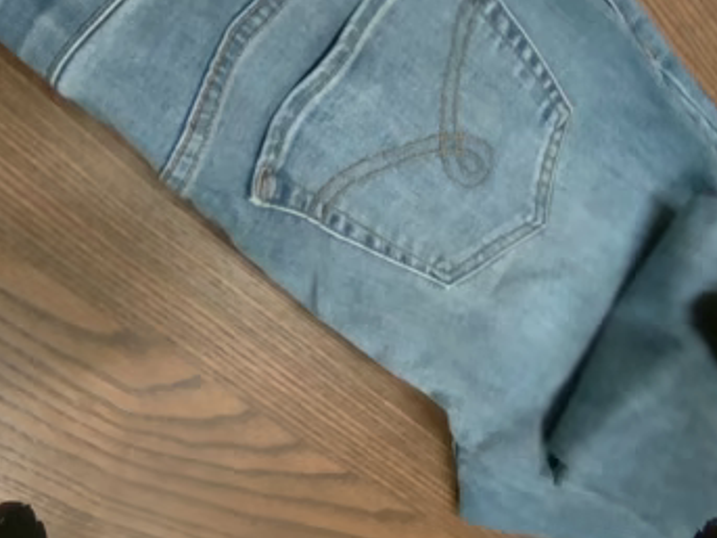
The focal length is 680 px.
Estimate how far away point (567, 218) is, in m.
0.358
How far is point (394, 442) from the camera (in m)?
0.355
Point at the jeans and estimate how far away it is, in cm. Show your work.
Pixel: (410, 132)
Edge pixels: (330, 325), (642, 12)
Span in pixels = √((642 - 330)² + (325 - 12)²) = 442 px
True span ≈ 22.4 cm
Distance from the camera = focal length · true span / span in pixels = 680 · 22.4 / 442 = 34.5 cm
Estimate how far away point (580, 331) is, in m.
0.375
